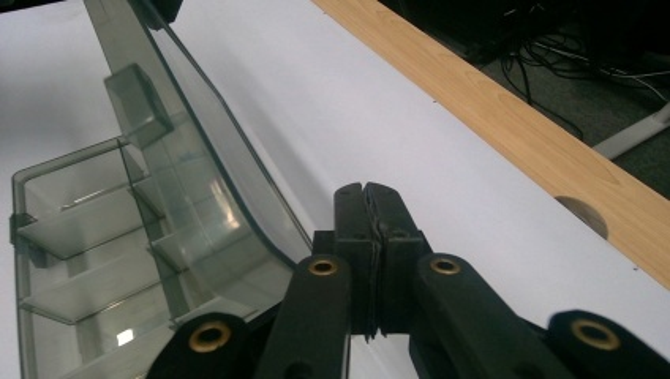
[request] The surface at 558,37 — depth? Round it.
[reply] 64 inches
[request] The surface at 413,116 — depth? Round it.
[reply] 13 inches
[request] The surface at 549,275 — depth? Round it.
[reply] 9 inches
[request] The surface at 519,147 — depth? Round it.
[reply] 13 inches
[request] The surface at 301,179 — depth? Round it.
[reply] 11 inches
